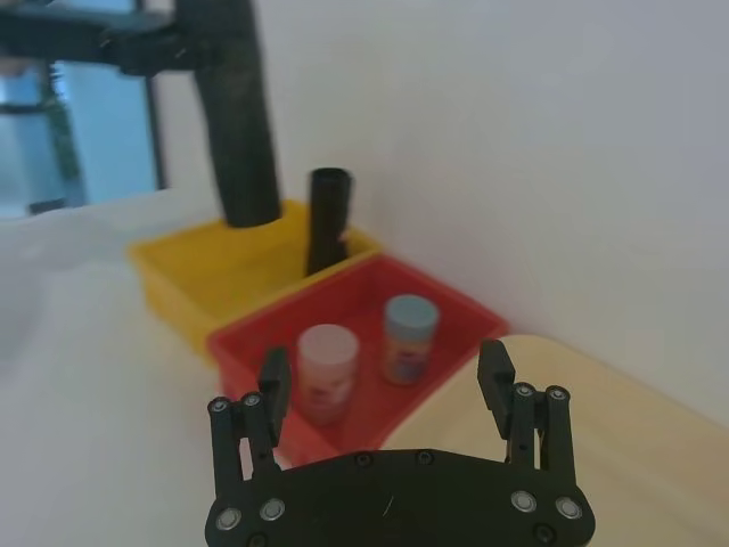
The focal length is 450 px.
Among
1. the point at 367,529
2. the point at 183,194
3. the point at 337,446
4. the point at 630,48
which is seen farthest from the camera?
the point at 183,194

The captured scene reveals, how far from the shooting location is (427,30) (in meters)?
0.421

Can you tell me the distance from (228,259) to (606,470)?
18.65 inches

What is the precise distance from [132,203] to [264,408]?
0.651 meters

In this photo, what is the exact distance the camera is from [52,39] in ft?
0.870

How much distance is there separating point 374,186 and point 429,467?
1.480 feet

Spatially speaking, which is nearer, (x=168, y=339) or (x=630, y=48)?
(x=630, y=48)

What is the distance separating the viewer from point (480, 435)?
41.2 cm

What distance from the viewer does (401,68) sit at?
1.495 ft

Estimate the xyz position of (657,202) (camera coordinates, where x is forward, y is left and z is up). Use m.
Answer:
(0.337, -0.222, 0.054)

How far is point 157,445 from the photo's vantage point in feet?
1.223

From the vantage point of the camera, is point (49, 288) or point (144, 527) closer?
point (144, 527)

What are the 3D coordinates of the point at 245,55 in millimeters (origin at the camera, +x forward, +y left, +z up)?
(285, 78, 140)

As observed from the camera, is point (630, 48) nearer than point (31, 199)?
Yes

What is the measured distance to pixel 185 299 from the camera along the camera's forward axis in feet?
1.381

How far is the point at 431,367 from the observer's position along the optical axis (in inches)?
18.60

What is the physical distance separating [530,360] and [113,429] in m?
0.379

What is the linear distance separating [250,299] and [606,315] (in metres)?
0.381

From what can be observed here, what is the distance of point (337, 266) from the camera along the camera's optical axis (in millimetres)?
500

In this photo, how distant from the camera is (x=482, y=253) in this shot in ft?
1.516

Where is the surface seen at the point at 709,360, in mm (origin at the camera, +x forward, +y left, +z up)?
(349, -270, -69)

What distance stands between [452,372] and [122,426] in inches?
11.32

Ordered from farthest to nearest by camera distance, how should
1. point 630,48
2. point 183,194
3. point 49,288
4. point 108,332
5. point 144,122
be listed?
point 144,122
point 183,194
point 49,288
point 108,332
point 630,48
